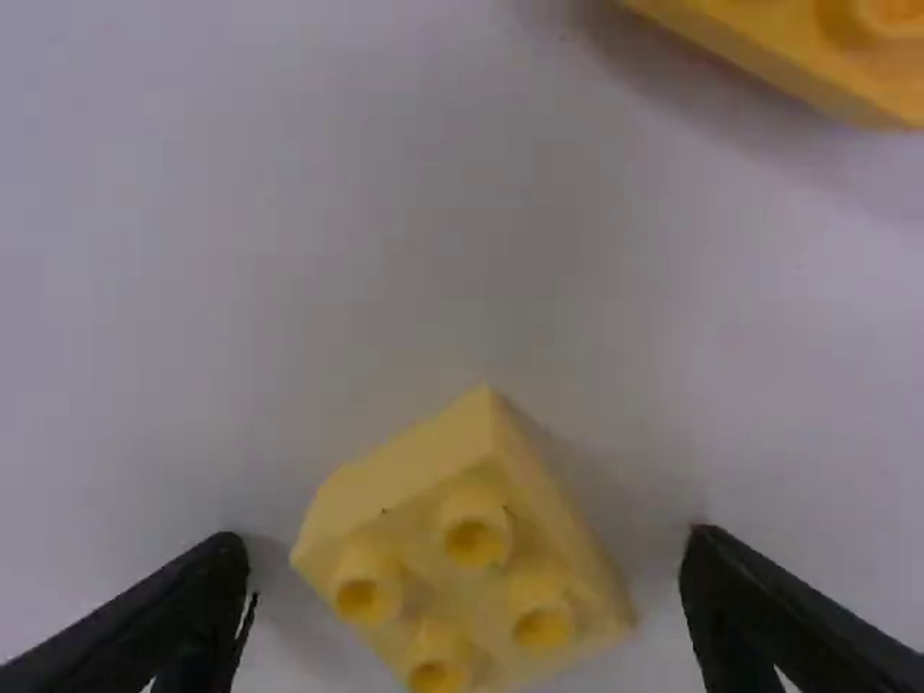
Distance of the small yellow block seen at (x=462, y=563) from the gripper fingertips? (in cm) Just the number.
Answer:
2.5
